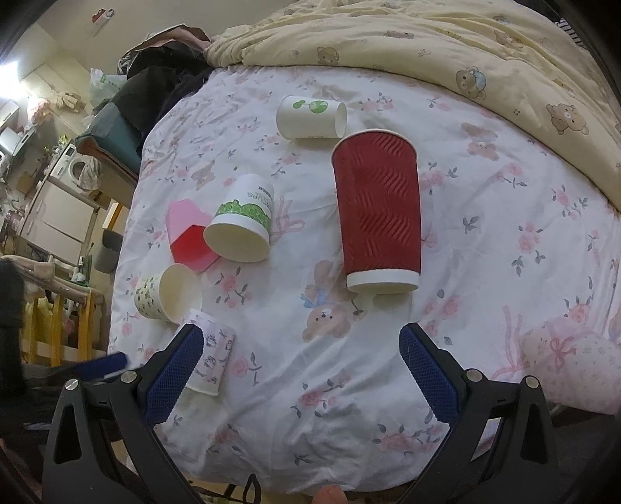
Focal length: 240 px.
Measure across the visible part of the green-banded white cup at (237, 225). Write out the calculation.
True size ≈ 9.8 cm
Edge pixels: (234, 261), (243, 175)
Apparent size = √((243 − 234)² + (261 − 175)²) = 86 px
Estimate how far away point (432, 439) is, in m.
0.12
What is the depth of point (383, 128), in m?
0.27
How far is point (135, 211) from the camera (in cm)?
39.7
